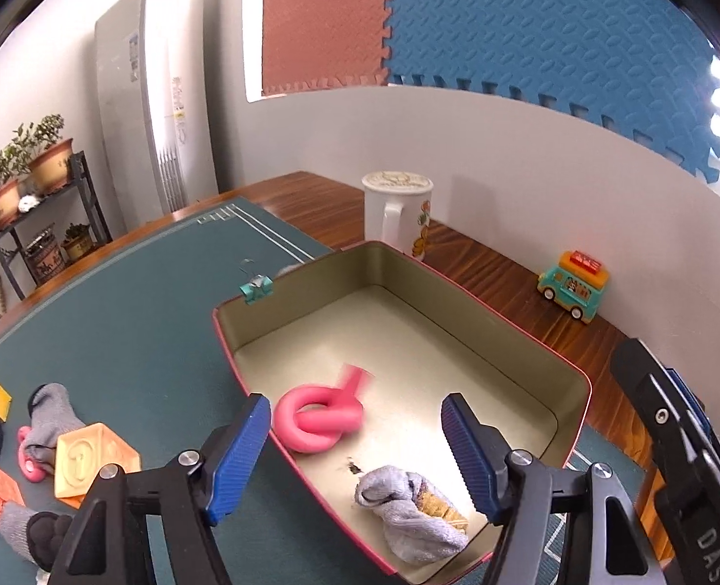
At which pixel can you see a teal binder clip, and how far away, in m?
(256, 287), 0.233 m

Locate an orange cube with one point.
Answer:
(90, 460)

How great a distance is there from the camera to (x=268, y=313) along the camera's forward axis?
258mm

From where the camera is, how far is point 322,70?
56.9 cm

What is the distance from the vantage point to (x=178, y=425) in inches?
7.66

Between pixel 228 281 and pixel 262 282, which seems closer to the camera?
pixel 262 282

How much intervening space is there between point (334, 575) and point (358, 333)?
20.3 centimetres

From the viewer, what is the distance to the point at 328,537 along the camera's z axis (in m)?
0.137

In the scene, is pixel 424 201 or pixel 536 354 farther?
pixel 424 201

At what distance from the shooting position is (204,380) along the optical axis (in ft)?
0.764

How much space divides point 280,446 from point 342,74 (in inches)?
27.14

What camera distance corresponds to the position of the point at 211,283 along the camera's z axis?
1.140ft

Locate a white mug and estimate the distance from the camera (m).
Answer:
(398, 212), 0.305 m

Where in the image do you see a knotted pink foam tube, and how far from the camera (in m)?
[320,421], 0.176 m

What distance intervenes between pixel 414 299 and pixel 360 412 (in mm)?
137

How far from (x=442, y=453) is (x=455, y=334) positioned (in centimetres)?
11.4

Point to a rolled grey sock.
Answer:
(412, 509)

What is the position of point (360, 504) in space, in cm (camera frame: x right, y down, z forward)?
(0.1, 11.1, 13.0)

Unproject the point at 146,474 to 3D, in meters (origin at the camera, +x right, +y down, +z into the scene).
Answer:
(-0.063, 0.052, 0.059)

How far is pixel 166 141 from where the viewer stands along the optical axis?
89.5cm

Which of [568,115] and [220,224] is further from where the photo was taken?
[220,224]

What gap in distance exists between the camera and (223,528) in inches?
5.30

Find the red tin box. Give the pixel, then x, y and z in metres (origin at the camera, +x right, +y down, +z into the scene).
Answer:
(541, 351), at (0.130, 0.039, 0.183)
